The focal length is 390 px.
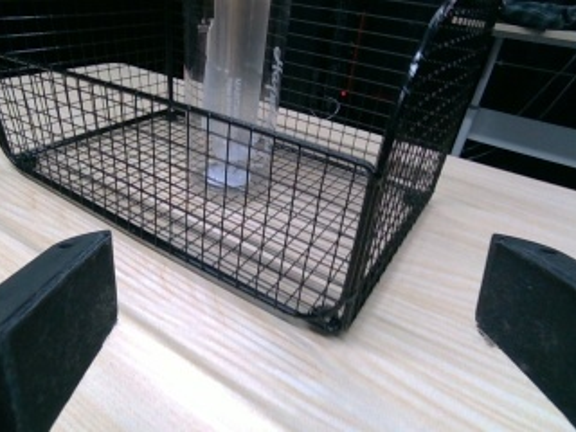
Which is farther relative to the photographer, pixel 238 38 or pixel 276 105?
pixel 276 105

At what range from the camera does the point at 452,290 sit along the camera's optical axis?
269mm

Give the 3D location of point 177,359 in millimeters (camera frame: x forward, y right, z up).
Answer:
(194, -56, -72)

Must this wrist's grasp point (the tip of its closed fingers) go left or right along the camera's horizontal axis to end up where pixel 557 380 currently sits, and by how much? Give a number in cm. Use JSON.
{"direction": "right", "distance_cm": 4.9}

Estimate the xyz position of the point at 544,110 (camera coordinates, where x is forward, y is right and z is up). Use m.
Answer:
(1.736, 1.080, 0.446)

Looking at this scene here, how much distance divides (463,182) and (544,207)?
7.4cm

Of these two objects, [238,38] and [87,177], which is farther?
[87,177]

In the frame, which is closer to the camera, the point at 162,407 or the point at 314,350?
the point at 162,407

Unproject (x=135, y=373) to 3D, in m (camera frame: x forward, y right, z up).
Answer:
(0.183, -0.074, -0.076)

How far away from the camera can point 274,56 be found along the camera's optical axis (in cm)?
26.7

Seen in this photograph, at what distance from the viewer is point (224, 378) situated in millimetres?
188

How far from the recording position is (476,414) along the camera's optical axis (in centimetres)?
19.4

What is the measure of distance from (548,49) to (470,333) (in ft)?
5.993

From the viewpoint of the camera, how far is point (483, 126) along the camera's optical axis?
1.820 metres

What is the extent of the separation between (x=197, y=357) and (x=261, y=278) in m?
0.070

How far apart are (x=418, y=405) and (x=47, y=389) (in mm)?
177

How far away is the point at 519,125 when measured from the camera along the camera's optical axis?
1761mm

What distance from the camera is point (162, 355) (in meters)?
0.194

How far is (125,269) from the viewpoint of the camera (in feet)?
0.792

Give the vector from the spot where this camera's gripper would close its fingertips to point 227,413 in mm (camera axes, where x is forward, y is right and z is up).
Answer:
(62, -27, -83)

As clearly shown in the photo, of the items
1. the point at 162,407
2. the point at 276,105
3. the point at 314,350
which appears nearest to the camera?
the point at 162,407

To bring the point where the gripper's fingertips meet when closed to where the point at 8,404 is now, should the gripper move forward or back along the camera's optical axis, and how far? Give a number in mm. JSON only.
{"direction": "back", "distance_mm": 59}

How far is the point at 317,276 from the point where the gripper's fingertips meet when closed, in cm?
15.1

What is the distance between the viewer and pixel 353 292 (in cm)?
19.7

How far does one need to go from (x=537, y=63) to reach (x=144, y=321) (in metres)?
1.945

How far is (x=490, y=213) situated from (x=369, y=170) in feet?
0.834

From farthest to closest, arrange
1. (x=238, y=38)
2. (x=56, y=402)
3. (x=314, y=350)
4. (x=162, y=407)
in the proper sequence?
1. (x=238, y=38)
2. (x=314, y=350)
3. (x=162, y=407)
4. (x=56, y=402)
